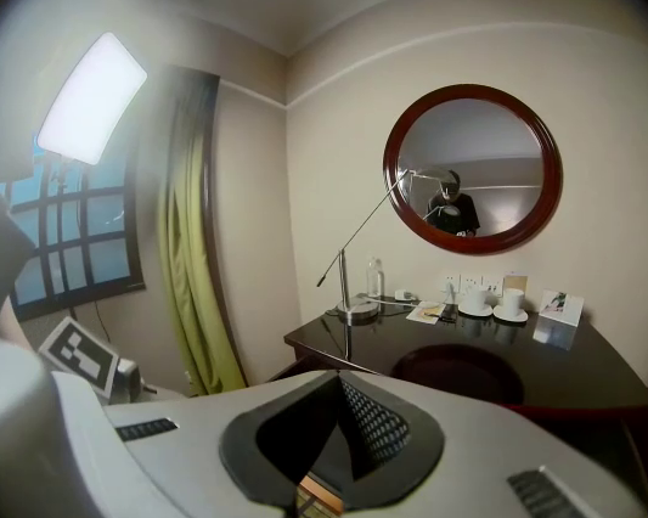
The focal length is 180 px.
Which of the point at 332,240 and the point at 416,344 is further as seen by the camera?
the point at 332,240

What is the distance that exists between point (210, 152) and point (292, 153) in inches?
23.60

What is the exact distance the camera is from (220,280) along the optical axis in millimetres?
981

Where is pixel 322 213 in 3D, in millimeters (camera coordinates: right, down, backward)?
(-9, -300, -1199)

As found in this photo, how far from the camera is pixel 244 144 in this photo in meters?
1.11

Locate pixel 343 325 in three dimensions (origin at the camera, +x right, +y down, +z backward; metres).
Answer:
(0.074, 0.256, -0.678)

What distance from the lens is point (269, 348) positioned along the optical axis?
3.981 ft

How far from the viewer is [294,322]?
1.40m

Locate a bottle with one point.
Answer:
(373,281)

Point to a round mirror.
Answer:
[471,168]

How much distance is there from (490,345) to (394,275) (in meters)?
0.58

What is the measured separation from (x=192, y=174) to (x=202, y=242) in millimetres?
415

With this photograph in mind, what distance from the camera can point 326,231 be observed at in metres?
1.19

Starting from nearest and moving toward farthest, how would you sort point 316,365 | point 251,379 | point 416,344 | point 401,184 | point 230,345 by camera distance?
point 416,344, point 316,365, point 401,184, point 230,345, point 251,379

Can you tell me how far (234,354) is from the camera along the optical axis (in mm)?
998

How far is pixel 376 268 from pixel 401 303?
0.804ft

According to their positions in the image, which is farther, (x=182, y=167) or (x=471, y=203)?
(x=182, y=167)

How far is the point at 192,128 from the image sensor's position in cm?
90.7

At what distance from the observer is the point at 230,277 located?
1.05 meters
